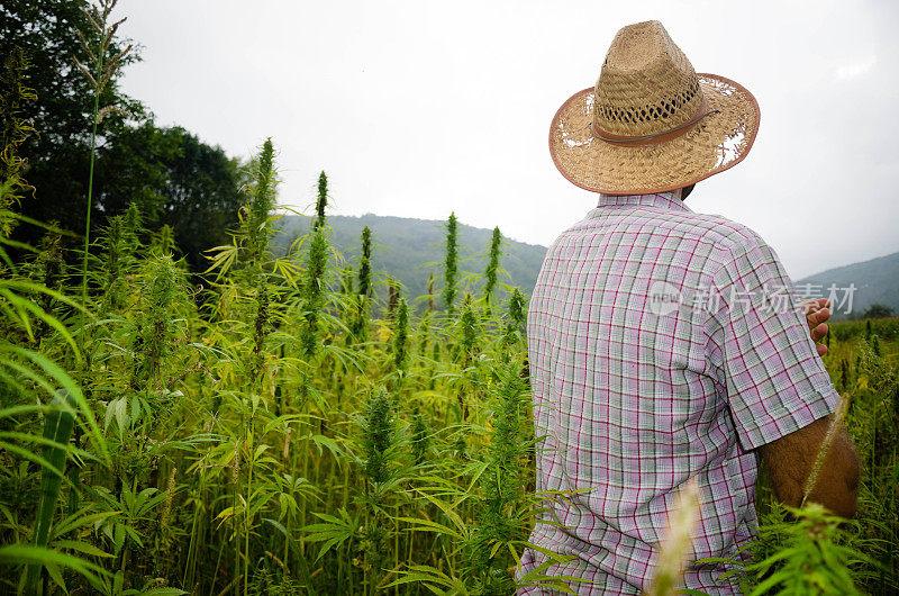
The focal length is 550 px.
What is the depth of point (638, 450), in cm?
80.1
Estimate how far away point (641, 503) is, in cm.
78.8
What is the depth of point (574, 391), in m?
0.874
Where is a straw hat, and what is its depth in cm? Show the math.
Location: (651, 119)
Edges: (550, 137), (756, 104)
Size in pixels = √((756 − 550)² + (137 − 104)²) = 209 px
Real size ≈ 37.2 cm
Depth = focal length × real size / size in pixels = 550 × 37.2 / 209 = 97.9 cm
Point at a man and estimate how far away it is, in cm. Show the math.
Location: (669, 336)
Edges: (651, 21), (687, 584)
Size in pixels = √((687 − 651)² + (584 − 21)²) = 564 px
Real size ≈ 82.3 cm
Depth = focal length × real size / size in pixels = 550 × 82.3 / 564 = 80.3 cm
